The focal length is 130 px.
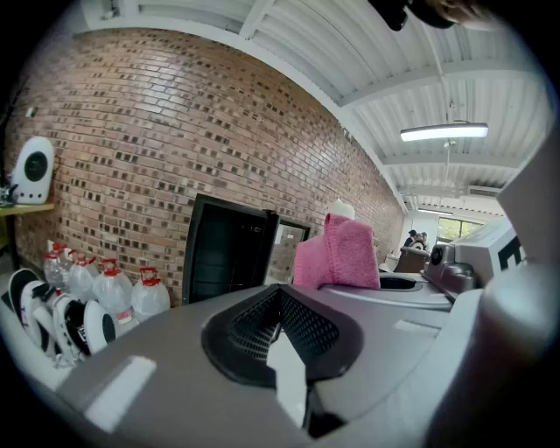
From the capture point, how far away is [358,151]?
5.510ft

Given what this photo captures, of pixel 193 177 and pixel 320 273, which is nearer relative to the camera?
pixel 320 273

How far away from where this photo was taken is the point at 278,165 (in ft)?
3.493

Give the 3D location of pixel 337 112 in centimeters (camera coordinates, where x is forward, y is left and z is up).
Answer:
(135.7, -74.6, 142.5)

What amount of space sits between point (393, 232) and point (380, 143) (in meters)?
2.783

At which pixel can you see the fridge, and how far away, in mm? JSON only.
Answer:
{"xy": [226, 253], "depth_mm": 890}

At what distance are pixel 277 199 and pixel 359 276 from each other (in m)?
1.038

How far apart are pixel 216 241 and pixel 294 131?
1.150 meters

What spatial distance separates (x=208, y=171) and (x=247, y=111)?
576 mm

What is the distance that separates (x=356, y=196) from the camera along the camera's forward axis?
5.844 feet

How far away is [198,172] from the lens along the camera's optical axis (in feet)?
2.521

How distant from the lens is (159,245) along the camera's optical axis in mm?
694

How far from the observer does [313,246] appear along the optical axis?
0.126m

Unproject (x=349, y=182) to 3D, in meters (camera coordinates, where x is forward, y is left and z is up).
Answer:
(1.637, -0.942, 0.528)

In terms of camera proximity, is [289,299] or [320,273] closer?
[289,299]

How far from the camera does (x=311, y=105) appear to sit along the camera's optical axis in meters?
1.141

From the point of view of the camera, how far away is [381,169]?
2210 mm

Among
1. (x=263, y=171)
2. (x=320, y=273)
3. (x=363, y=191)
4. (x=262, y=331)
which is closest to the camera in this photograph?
(x=262, y=331)
